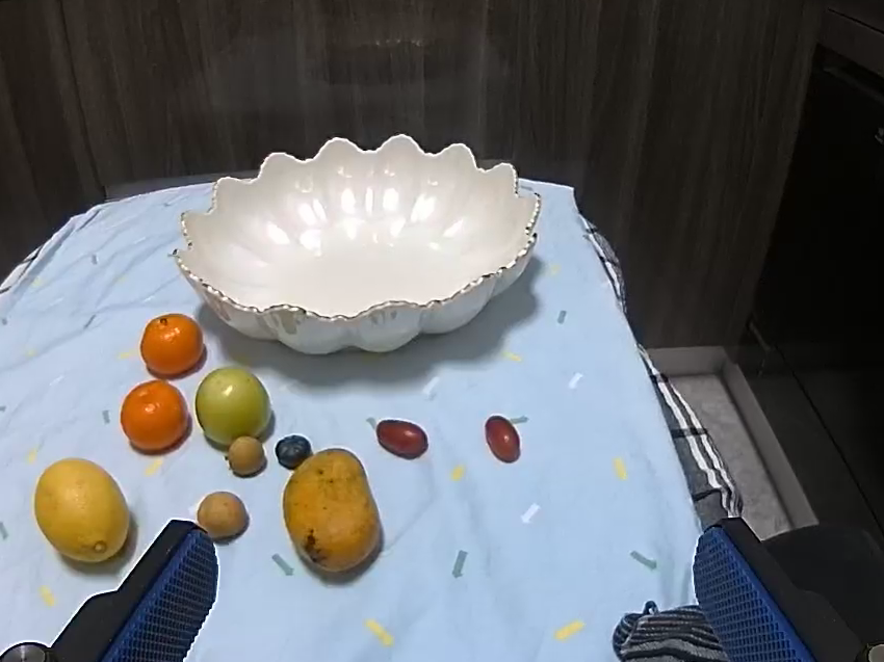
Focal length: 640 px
How wide should I open the fingers to get around the mango?
[A] 48 millimeters
[B] 78 millimeters

A

